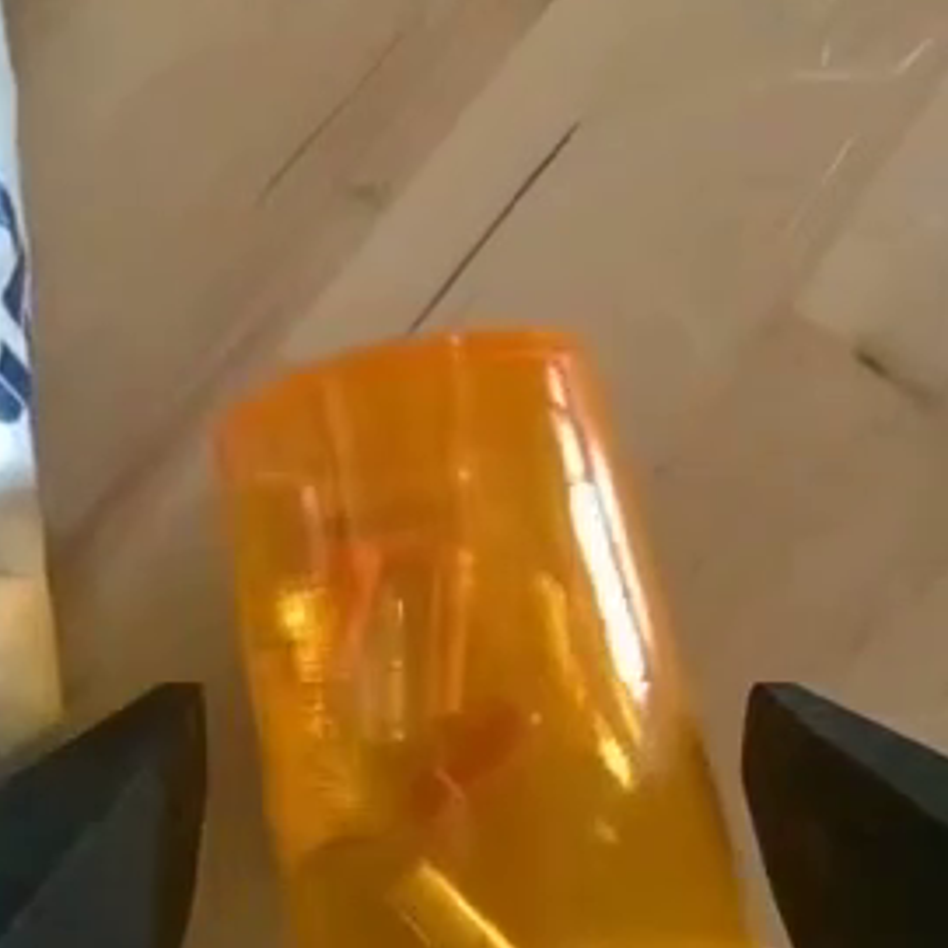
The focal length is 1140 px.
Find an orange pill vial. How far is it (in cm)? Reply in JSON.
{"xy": [491, 732], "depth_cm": 9.1}
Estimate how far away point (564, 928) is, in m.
0.09
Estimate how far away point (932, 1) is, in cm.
14.3
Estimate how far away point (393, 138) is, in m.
0.13
